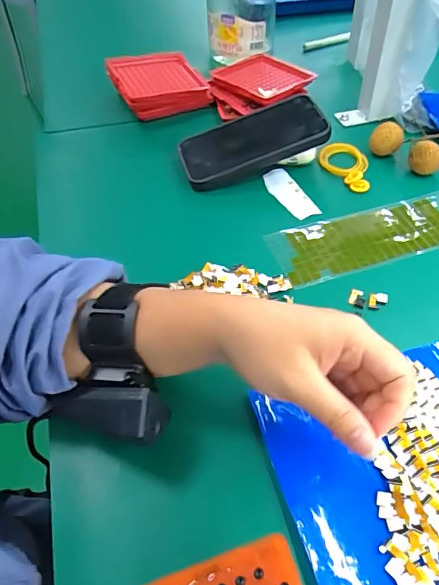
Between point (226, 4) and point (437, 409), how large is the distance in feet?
2.181

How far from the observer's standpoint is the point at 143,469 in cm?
29.0

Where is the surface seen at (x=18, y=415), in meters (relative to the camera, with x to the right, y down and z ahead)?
(-0.132, 0.084, 0.296)

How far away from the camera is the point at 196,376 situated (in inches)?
12.24

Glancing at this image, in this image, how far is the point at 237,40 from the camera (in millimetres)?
623

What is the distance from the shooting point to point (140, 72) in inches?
24.38

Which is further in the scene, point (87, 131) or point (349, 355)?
point (87, 131)

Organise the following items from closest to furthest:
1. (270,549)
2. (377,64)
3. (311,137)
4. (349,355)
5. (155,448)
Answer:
(270,549) → (349,355) → (155,448) → (311,137) → (377,64)

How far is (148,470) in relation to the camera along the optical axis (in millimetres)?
289

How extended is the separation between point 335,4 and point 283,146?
499 mm

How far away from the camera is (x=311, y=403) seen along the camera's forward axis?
219mm

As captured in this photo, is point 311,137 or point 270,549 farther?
point 311,137

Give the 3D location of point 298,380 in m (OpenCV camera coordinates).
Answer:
(0.041, 0.046, 0.219)

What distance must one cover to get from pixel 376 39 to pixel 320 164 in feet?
0.487

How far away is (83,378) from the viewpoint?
0.288 m

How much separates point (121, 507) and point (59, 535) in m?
0.042

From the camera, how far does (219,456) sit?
0.955 feet

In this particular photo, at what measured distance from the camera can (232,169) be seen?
466 millimetres

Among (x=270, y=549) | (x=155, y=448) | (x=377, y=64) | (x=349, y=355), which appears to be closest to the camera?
(x=270, y=549)

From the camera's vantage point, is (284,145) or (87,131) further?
(87,131)

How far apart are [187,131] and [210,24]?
0.201m

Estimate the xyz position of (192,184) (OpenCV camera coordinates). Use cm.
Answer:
(-2.6, -10.9, 46.7)

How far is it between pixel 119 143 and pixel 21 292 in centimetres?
31.5
